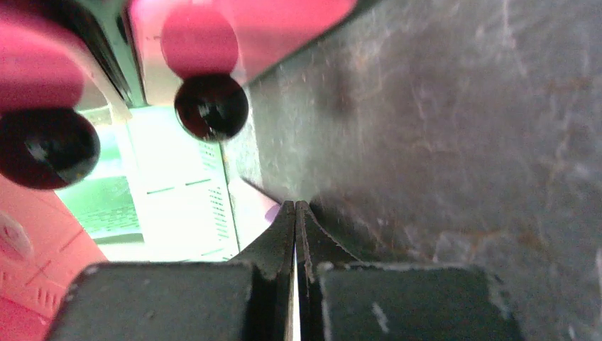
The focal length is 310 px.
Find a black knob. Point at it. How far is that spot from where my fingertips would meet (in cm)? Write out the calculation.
Where the fingertips would meet: at (296, 206), depth ≈ 15.0 cm
Black knob: at (49, 138), depth ≈ 10.6 cm
Ahead = object depth - fingertip depth = 10.6 - 15.0 = -4.4 cm
Right of the fingertips ≈ -8.6 cm
Down from the fingertips ≈ -2.8 cm
Distance = sqrt(ahead^2 + right^2 + down^2) = sqrt((-4.4)^2 + (-8.6)^2 + (-2.8)^2) = 10.1 cm
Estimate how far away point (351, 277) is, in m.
0.033
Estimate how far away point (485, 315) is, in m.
0.031
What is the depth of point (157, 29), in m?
0.074
